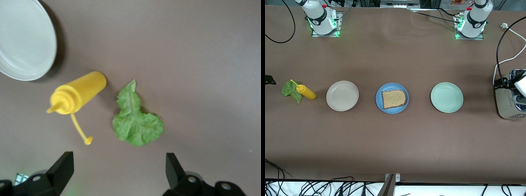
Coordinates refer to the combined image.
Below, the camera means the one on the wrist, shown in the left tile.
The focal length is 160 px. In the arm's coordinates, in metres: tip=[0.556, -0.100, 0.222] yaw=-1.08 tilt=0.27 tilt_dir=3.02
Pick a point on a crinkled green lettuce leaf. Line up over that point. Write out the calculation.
Crinkled green lettuce leaf: at (136, 120)
Where the gripper would land: (140, 93)
Error right in the image ≈ -0.008 m
Error up in the image ≈ -0.064 m
Image right, in the arm's axes = (cos(yaw), sin(yaw)) = (cos(-1.08), sin(-1.08)) = (0.471, -0.882)
Image up, in the arm's axes = (-sin(yaw), cos(yaw)) = (0.882, 0.471)
Move = error right · image right + error up · image up = -0.008 · (0.471, -0.882) + (-0.064) · (0.882, 0.471) = (-0.060, -0.023) m
Goal = tip + move = (0.556, -0.100) + (-0.060, -0.023) = (0.496, -0.123) m
Distance to move = √((-0.060)² + (-0.023)²) = 0.064 m
Lined up already (within 0.02 m)? 0.064 ≥ 0.02, so no
